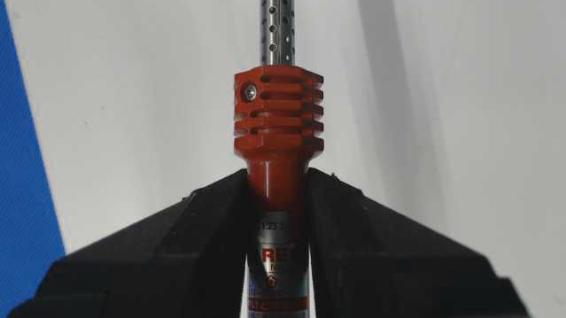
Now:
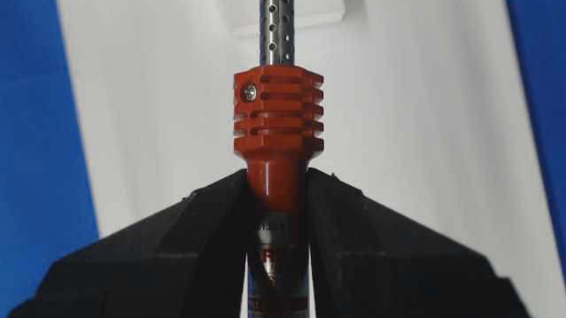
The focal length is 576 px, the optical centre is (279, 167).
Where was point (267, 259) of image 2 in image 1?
moved
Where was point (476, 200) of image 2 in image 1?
[534, 184]
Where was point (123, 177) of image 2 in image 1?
[88, 154]
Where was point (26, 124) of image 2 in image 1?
out of view
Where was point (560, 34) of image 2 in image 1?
out of view
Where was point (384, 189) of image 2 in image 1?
[420, 169]
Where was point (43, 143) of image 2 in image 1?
out of view
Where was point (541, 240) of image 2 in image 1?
out of view
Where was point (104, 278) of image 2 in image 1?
on the gripper
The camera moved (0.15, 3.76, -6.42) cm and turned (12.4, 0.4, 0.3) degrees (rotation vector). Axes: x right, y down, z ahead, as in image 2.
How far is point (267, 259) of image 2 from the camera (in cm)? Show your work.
Match in image 1: it moved, so can't triangulate
Depth by eye ≈ 14.4 cm
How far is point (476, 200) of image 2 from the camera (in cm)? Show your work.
Match in image 1: (534, 184)
Lens distortion: small
Without the rotation = (534, 184) rotated by (-12.4, -0.4, -0.3) degrees = (537, 310)
Parallax in y = 310 - 200 = 110 px
Pixels from centre = 310 - 167 = 143 px
Depth = (focal length × move down - pixels from centre × move ahead) / parallax = (576 × 3.76 - 143 × (-6.42)) / 110 = (2165.76 - (-918.06)) / 110 = 3083.82 / 110 = 28.0 cm
